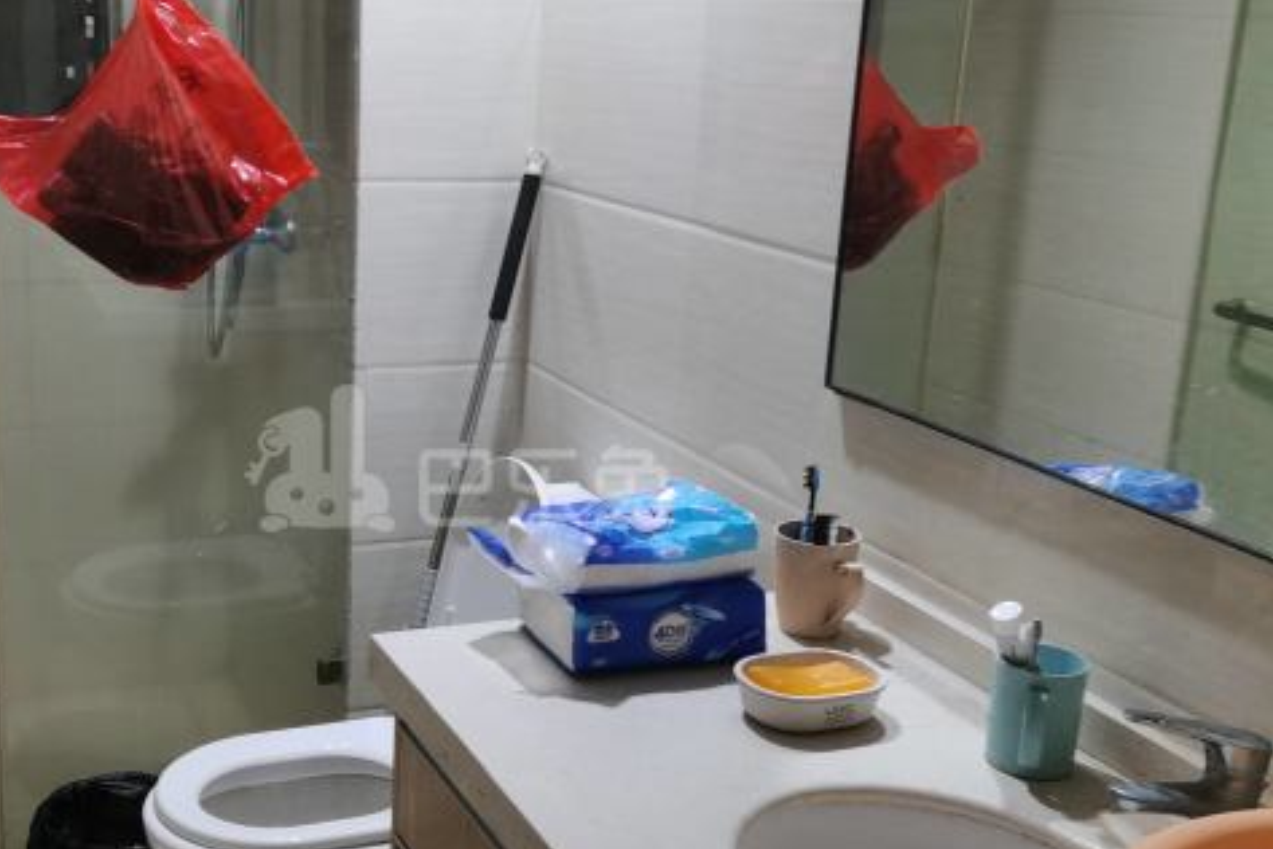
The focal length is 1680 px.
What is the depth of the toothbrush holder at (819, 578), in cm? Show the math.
Endpoints: (823, 515), (823, 641)
Real span ≈ 13.3 cm
Span in the image = 641 − 515 = 126 px
Distance = focal length × real span / span in the image = 1680 × 13.3 / 126 = 177.3 cm
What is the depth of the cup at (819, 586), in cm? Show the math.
Endpoints: (823, 515), (823, 641)
Real span ≈ 13.3 cm
Span in the image = 641 − 515 = 126 px
Distance = focal length × real span / span in the image = 1680 × 13.3 / 126 = 177.3 cm
